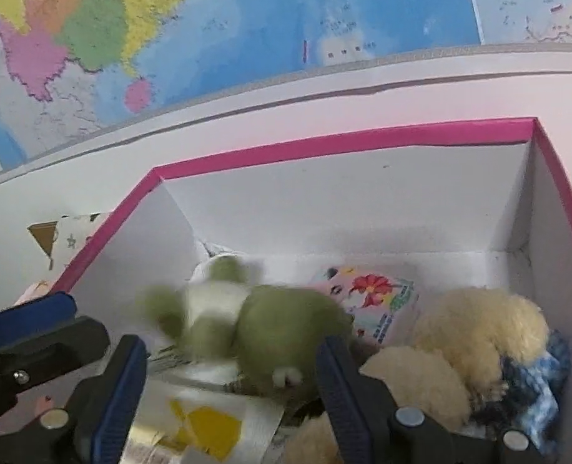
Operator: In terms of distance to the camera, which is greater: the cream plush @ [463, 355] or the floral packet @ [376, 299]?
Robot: the floral packet
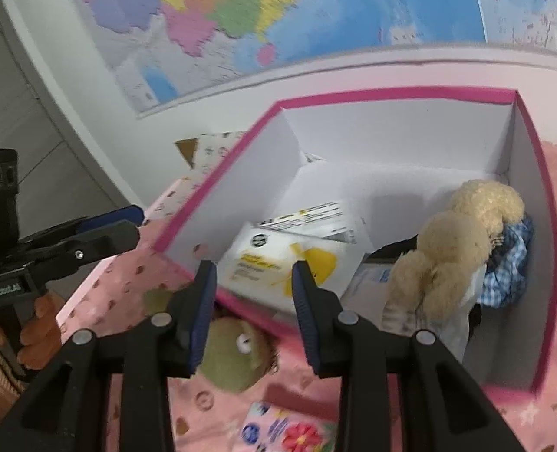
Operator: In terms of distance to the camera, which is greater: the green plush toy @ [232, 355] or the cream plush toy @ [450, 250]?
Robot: the green plush toy
